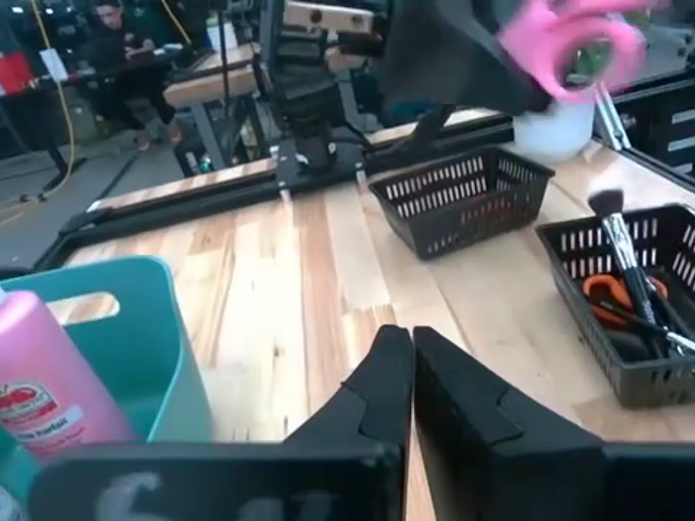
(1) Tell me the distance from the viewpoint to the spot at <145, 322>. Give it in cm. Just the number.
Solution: 34
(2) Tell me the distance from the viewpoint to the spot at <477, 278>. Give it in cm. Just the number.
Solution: 41
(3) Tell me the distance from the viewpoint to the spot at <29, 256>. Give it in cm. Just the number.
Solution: 280
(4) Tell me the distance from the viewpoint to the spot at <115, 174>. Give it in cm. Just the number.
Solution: 375
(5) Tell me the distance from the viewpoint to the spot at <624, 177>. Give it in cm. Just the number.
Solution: 50
